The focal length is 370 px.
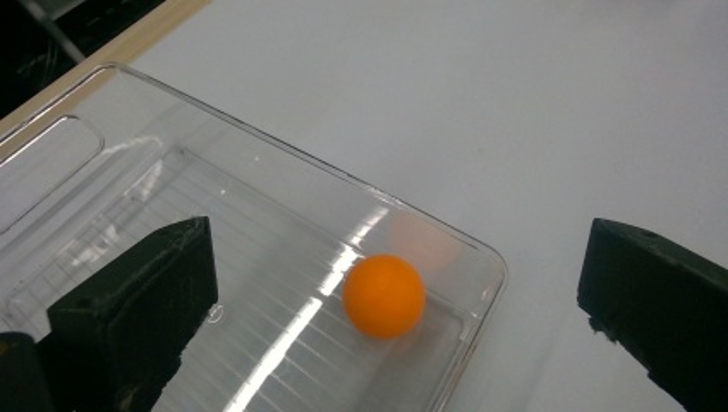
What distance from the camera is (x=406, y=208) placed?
5.90 inches

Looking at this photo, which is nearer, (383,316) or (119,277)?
(119,277)

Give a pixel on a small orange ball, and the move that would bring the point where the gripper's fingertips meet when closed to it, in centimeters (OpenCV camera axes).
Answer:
[383,294], offset (-0.1, 3.3, 5.8)

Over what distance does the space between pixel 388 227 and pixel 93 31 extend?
206.3cm

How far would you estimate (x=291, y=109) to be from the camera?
300 millimetres

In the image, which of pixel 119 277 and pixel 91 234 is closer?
pixel 119 277

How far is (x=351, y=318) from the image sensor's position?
0.18 metres

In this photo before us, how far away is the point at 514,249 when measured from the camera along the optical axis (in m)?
0.22

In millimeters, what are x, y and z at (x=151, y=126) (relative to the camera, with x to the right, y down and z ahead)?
(-158, -60, 277)

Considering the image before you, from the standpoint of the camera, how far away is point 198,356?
0.677ft

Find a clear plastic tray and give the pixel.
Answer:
(155,198)

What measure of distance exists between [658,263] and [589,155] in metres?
0.20

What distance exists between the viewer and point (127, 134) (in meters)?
0.28

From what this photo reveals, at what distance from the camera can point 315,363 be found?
19.7 centimetres

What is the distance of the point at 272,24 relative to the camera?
14.28 inches

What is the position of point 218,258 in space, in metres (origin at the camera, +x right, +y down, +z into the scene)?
(-0.092, 0.033, 0.236)

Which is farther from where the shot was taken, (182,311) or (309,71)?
(309,71)

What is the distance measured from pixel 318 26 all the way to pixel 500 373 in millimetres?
324

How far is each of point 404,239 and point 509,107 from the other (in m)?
0.13
